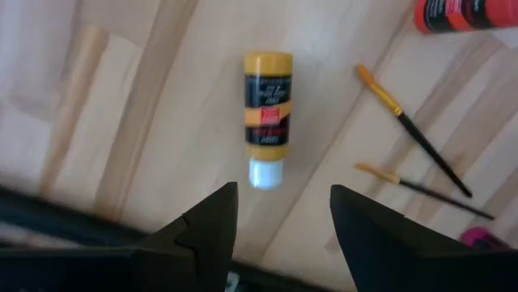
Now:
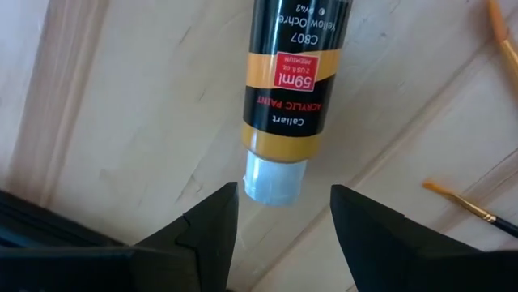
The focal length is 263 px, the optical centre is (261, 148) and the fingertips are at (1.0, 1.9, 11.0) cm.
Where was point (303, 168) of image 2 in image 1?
[282, 162]
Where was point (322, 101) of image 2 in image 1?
[285, 127]
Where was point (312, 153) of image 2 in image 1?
[286, 154]
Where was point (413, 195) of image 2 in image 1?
[351, 173]
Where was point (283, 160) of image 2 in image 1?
[271, 160]
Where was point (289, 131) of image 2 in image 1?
[270, 144]
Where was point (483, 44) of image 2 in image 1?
[363, 86]
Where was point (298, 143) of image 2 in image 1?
[277, 149]
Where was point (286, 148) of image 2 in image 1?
[271, 153]
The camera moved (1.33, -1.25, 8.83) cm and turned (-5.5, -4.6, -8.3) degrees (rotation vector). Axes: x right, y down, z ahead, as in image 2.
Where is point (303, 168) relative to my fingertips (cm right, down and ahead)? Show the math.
In image 1: (282, 162)
Lens distortion: small
Corrected for the turn = (282, 162) rotated by (5.5, 4.6, 8.3) degrees = (303, 141)
Disparity in y = 141 − 168 = -27 px
Pixels from centre = 141 − 148 = -7 px
Depth = (focal length × move down − pixels from centre × move ahead) / disparity = (263 × (-1.25) − (-7) × 8.83) / (-27) = (-328.75 − (-61.81)) / (-27) = -266.94 / (-27) = 9.9 cm
Right of the camera = (x − centre x) × depth / focal length = (303 − 261) × 9.9 / 263 = 1.6 cm
Down from the camera = (y − centre y) × depth / focal length = (168 − 148) × 9.9 / 263 = 0.8 cm
From the fingertips = (right, down, depth) − fingertips = (1.6, 0.8, 9.9) − (1.0, 1.9, 11.0) = (0.6, -1.1, -1.1) cm
If I closed now, would that point be between the fingertips? maybe
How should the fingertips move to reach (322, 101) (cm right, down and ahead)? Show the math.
In image 1: (285, 127)
Lens distortion: small, but the point shifts too little to triangulate reliably
Depth ≈ 9.2 cm
Right of the camera = (x − centre x) × depth / focal length = (322 − 261) × 9.2 / 263 = 2.1 cm
Down from the camera = (y − centre y) × depth / focal length = (101 − 148) × 9.2 / 263 = -1.6 cm
From the fingertips = (right, down, depth) − fingertips = (2.1, -1.6, 9.2) − (1.0, 1.9, 11.0) = (1.1, -3.5, -1.8) cm
If I closed now, would that point be between the fingertips? no
